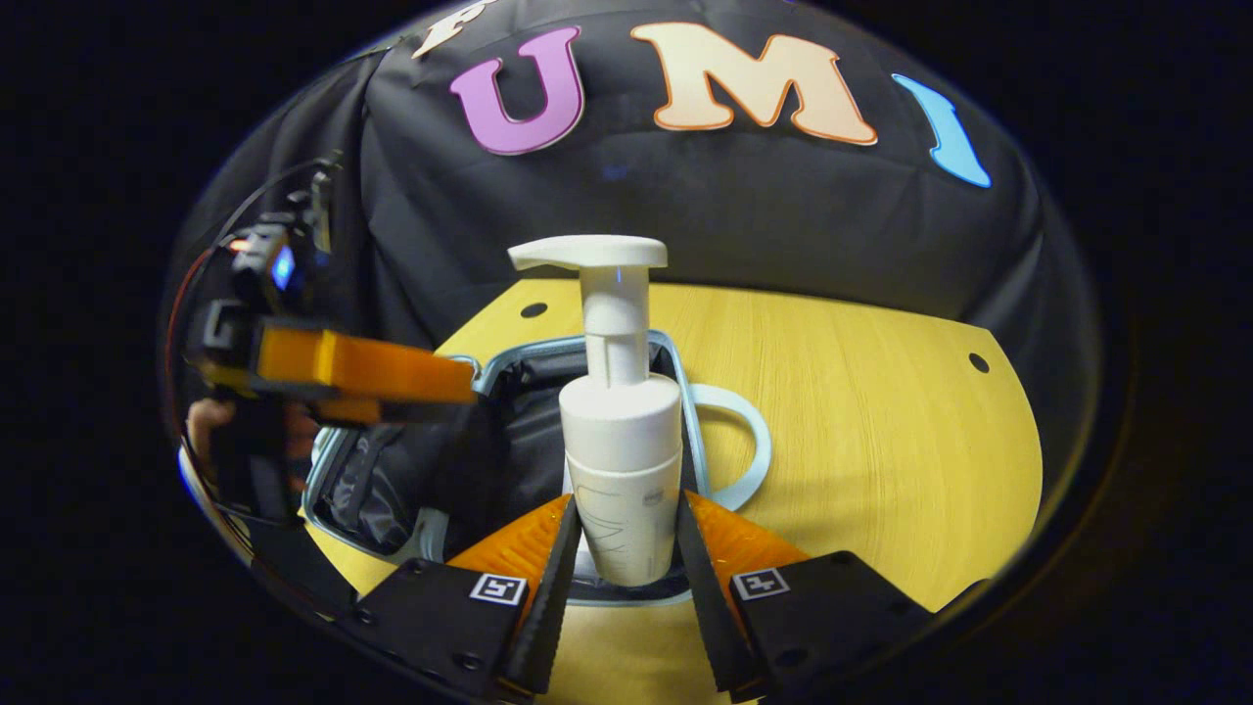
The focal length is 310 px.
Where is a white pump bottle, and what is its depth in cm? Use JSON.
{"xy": [622, 441], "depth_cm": 9.5}
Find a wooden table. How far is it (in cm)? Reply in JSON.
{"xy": [861, 412], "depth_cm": 31.0}
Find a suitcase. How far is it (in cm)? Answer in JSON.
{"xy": [548, 350], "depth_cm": 39.2}
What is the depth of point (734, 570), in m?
0.072
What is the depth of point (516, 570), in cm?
7.4
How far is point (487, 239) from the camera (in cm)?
62.4
